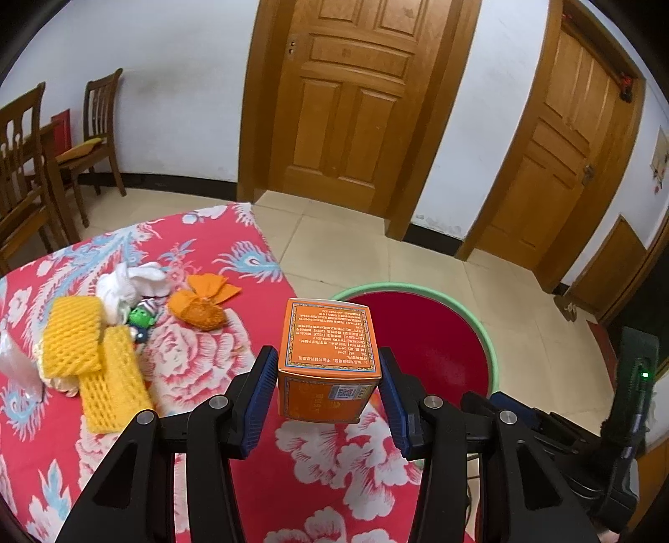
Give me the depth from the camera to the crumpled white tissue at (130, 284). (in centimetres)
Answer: 18.9 centimetres.
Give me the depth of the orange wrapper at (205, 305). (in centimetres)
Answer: 21.1 centimetres.
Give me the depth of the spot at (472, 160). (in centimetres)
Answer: 102.3 centimetres.
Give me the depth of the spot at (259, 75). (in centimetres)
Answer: 88.6 centimetres.
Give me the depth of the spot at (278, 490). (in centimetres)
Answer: 13.7 centimetres.
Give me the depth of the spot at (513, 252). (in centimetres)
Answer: 150.6 centimetres.
